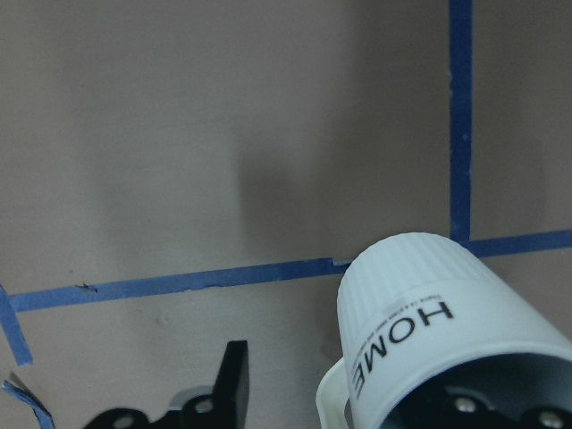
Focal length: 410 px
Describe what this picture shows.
A white mug with the word HOME on it is at the lower right, by dark gripper parts, over a grayish surface marked with strips of blue tape.

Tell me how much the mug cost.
I can't tell the mug's price from the photo.

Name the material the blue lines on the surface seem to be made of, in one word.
Tape

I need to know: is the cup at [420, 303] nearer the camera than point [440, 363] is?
no

